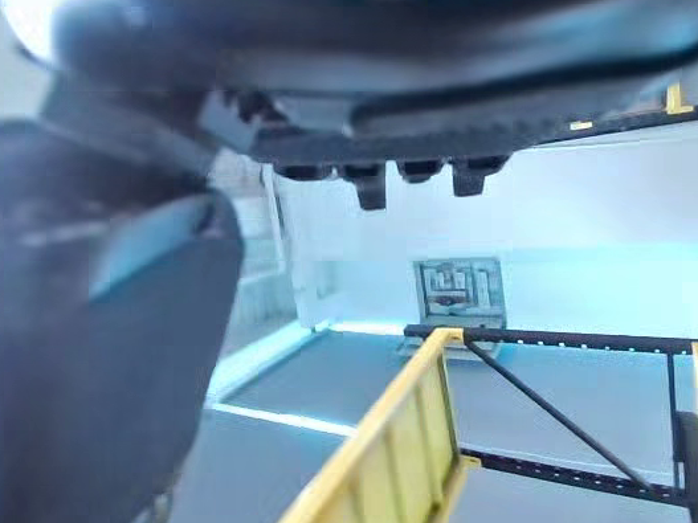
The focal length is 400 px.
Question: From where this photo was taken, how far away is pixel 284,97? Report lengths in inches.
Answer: approximately 2.0 in

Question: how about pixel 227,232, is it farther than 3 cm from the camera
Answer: yes

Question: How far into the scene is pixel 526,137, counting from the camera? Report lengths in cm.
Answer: approximately 6.0 cm

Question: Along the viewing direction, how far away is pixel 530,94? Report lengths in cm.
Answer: approximately 4.9 cm

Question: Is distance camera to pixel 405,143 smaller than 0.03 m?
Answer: no

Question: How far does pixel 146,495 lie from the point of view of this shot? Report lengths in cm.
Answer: approximately 5.6 cm

